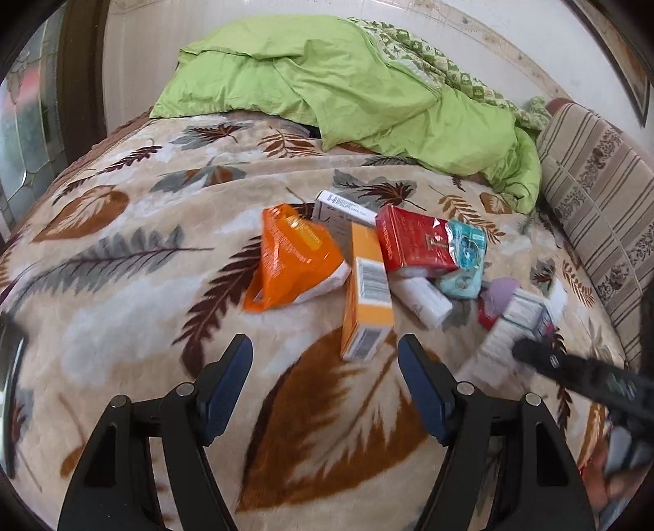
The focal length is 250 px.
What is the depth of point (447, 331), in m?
0.210
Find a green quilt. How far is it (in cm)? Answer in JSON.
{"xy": [348, 90], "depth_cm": 39.9}
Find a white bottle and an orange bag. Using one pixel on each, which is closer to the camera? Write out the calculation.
White bottle: at (423, 298), depth ≈ 20.2 cm
Orange bag: at (290, 257), depth ≈ 16.6 cm
Comparison: 16.6 < 20.2
Answer: orange bag
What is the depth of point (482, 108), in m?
0.500
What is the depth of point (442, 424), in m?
0.061
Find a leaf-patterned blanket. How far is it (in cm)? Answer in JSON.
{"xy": [123, 294], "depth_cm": 15.6}
